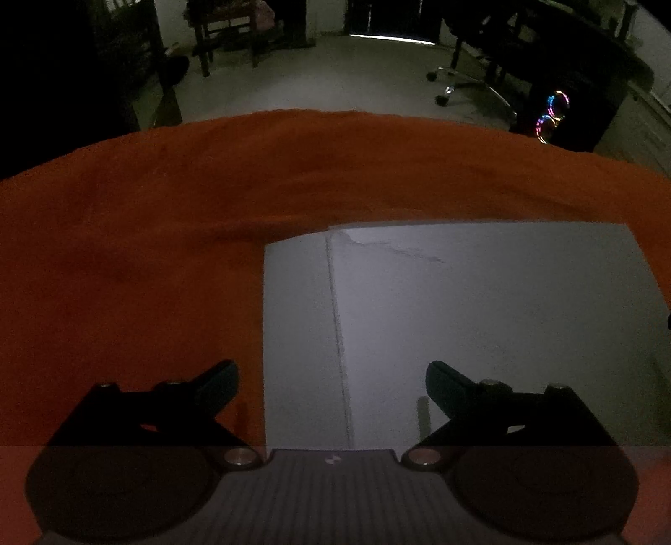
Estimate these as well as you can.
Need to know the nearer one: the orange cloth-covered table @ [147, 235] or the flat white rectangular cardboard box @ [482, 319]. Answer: flat white rectangular cardboard box
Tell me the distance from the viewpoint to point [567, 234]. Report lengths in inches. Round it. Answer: 9
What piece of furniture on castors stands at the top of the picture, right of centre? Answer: An office chair
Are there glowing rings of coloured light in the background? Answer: Yes, there are.
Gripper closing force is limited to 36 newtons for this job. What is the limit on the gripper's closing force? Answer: 36 newtons
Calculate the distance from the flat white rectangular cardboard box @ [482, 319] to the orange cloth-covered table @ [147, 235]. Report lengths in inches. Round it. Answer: 10
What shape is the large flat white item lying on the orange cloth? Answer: It is roughly rectangular.
